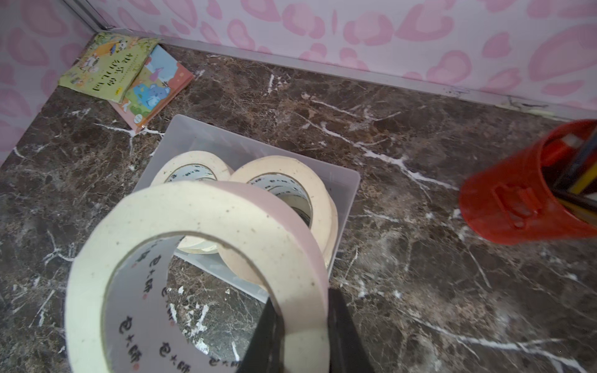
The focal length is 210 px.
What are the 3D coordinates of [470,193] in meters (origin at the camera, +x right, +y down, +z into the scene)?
(0.223, 0.007, 0.266)

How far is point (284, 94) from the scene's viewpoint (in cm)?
38.2

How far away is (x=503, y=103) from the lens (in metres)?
0.321

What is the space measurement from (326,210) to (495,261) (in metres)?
0.241

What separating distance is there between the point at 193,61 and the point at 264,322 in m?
0.508

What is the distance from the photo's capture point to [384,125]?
33.6 cm

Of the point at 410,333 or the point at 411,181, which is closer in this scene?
the point at 410,333

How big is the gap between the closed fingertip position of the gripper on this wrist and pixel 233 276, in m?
0.224

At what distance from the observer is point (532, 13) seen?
0.814 feet

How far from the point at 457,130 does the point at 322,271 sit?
0.349 metres

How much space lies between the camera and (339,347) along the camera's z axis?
0.209 ft

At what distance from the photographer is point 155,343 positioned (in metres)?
0.106

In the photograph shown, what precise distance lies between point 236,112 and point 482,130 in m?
0.399

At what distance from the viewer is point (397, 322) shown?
0.258m

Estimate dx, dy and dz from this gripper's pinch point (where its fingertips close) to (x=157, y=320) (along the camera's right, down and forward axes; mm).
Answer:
(-74, 15, 16)

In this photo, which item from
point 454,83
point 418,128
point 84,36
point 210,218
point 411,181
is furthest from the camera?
point 84,36

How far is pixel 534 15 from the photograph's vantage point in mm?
249

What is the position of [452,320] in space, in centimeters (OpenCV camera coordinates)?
(18.8, 15.0, 25.0)

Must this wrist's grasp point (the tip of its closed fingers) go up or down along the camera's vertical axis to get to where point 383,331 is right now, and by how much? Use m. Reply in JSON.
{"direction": "down", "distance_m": 0.115}

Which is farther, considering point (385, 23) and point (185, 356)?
point (385, 23)

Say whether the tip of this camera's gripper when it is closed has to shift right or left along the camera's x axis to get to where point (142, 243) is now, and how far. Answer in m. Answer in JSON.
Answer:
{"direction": "left", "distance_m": 0.062}

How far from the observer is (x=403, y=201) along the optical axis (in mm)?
297

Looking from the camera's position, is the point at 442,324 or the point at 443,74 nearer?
the point at 442,324

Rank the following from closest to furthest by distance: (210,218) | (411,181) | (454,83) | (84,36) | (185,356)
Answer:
1. (210,218)
2. (185,356)
3. (411,181)
4. (454,83)
5. (84,36)

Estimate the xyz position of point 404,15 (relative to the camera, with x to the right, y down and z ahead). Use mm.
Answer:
(153, -225, 292)

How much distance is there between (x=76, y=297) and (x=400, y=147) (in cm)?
35.9

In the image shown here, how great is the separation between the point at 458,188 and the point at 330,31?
30.0 cm
